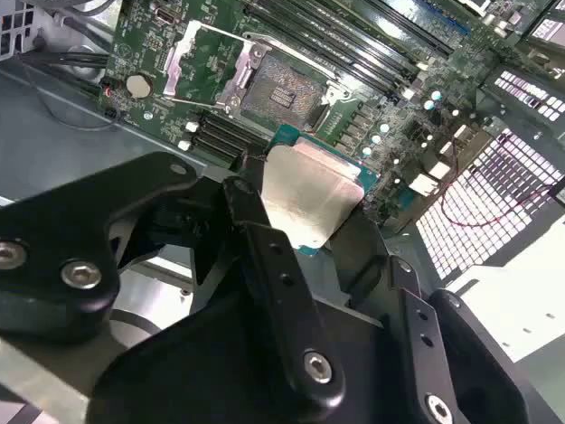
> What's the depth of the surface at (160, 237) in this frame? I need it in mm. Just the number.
100
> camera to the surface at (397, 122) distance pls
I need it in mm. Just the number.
323
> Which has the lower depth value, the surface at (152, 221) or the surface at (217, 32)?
surface at (152, 221)
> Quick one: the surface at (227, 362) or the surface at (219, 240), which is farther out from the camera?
surface at (219, 240)
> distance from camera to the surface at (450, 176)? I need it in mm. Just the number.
319
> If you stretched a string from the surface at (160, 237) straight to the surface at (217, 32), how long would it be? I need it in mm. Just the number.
236
